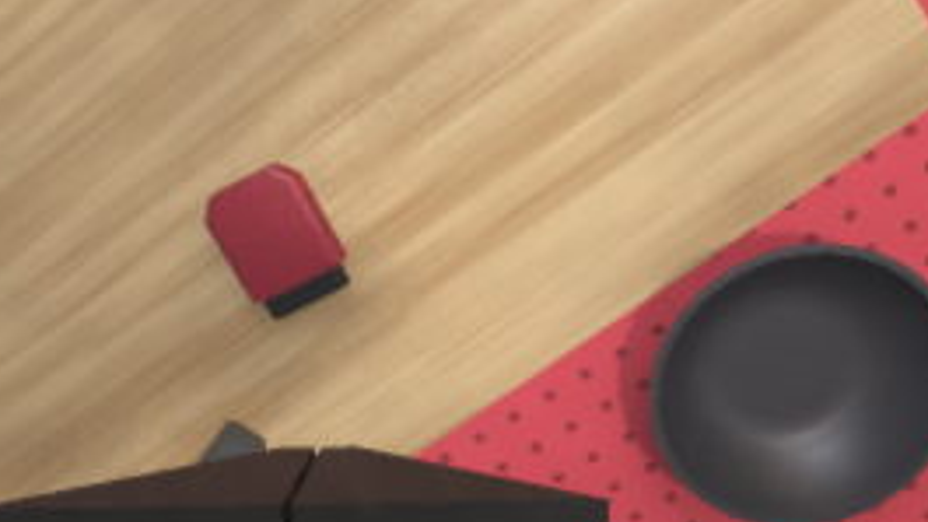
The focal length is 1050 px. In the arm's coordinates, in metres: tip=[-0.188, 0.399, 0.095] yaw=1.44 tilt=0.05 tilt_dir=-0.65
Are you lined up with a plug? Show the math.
Plug: pixel (278, 239)
Going straight down, the gripper lands at: (368, 166)
Gap right in the image ≈ -0.027 m
Gap up in the image ≈ -0.020 m
Image right, in the arm's axes = (cos(yaw), sin(yaw)) = (cos(1.44), sin(1.44)) = (0.130, 0.991)
Image up, in the arm's axes = (-sin(yaw), cos(yaw)) = (-0.991, 0.130)
Move = gap right × image right + gap up × image up = -0.027 × (0.130, 0.991) + (-0.020) × (-0.991, 0.130) = (0.016, -0.029) m
Goal = tip + move = (-0.188, 0.399) + (0.016, -0.029) = (-0.172, 0.370) m
Distance to move = √(0.016² + (-0.029)²) = 0.033 m
Lined up (within 0.02 m)? 0.033 ≥ 0.02, so no
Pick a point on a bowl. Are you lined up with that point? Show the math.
Bowl: pixel (807, 387)
Going straight down, the gripper lands at: (368, 166)
Gap right in the image ≈ 0.140 m
Gap up in the image ≈ -0.072 m
Image right, in the arm's axes = (cos(yaw), sin(yaw)) = (cos(1.44), sin(1.44)) = (0.130, 0.991)
Image up, in the arm's axes = (-sin(yaw), cos(yaw)) = (-0.991, 0.130)
Move = gap right × image right + gap up × image up = 0.140 × (0.130, 0.991) + (-0.072) × (-0.991, 0.130) = (0.090, 0.129) m
Goal = tip + move = (-0.188, 0.399) + (0.090, 0.129) = (-0.098, 0.528) m
Distance to move = √(0.090² + 0.129²) = 0.157 m
Lined up (within 0.02 m)? 0.157 ≥ 0.02, so no
